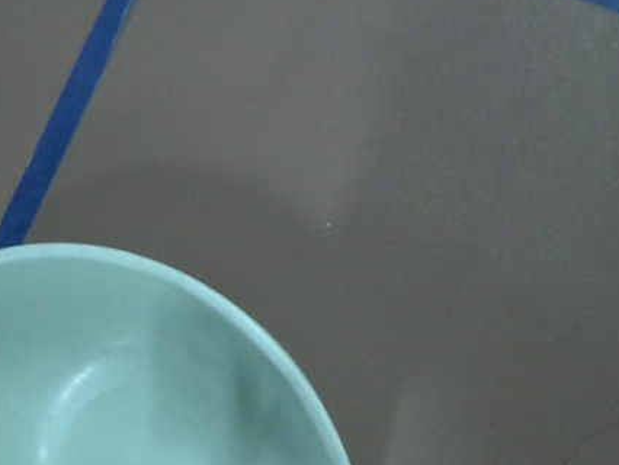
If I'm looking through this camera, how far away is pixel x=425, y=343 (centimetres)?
18.8 centimetres
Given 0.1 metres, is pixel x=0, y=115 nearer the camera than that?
no
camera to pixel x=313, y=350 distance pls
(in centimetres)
19.3 centimetres
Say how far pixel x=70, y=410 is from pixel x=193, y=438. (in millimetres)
38 millimetres
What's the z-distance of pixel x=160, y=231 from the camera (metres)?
0.200 metres
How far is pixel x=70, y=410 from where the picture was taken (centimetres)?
19.3 centimetres
